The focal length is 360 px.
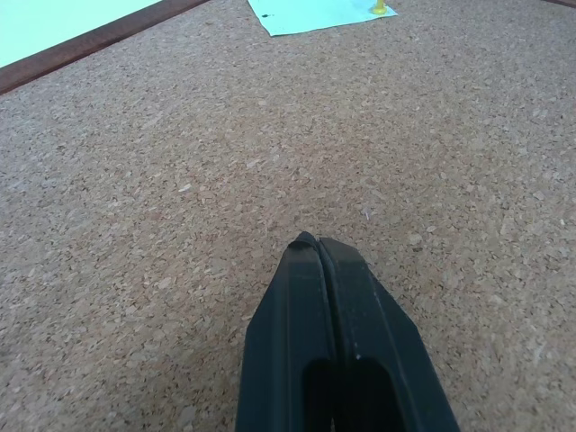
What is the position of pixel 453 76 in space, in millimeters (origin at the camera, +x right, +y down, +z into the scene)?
(76, -65, 161)

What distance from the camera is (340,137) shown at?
0.452 ft

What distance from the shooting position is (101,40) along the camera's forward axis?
18.5cm

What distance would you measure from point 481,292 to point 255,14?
0.607 feet

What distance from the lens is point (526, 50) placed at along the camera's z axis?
0.570 ft

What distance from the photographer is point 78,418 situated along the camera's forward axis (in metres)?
0.082

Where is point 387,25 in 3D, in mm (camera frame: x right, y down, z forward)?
(54, -104, 191)

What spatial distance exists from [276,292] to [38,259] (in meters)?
0.081

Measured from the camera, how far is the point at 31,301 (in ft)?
0.327

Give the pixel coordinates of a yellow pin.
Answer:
(381, 8)

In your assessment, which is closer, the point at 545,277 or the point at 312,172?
the point at 545,277

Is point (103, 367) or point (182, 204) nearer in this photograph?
point (103, 367)

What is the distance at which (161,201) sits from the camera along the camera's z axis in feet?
0.395

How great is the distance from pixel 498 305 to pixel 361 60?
126 millimetres

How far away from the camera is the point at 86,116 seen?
149 mm

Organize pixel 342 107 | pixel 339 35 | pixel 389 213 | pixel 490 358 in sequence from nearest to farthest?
1. pixel 490 358
2. pixel 389 213
3. pixel 342 107
4. pixel 339 35

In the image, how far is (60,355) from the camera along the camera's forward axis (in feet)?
0.297

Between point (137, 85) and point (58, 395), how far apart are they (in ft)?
0.426
